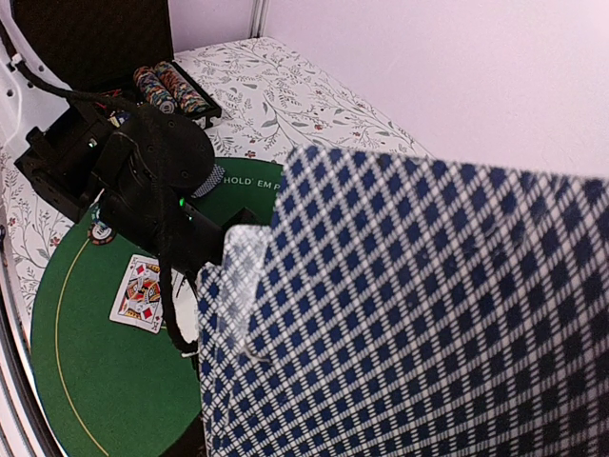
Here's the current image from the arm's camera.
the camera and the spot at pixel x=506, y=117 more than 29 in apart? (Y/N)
N.
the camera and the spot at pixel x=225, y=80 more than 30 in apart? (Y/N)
N.
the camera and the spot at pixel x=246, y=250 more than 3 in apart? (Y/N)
N.
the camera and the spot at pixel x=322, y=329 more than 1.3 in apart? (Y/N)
Y.
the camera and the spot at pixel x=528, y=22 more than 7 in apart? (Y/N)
Y.
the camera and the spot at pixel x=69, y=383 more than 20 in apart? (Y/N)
N.
